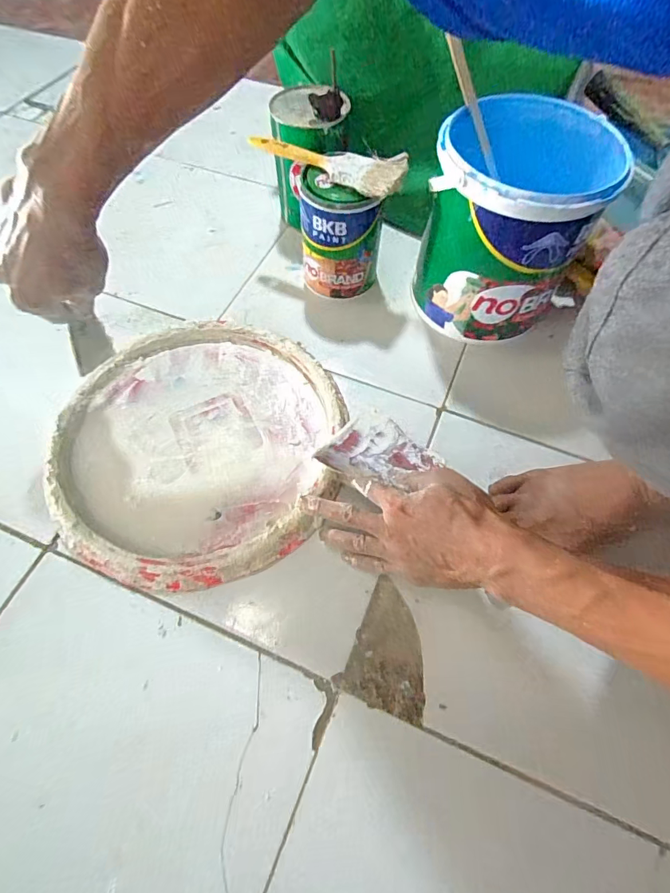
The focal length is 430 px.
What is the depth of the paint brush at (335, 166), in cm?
47.9
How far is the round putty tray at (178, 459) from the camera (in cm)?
45.8
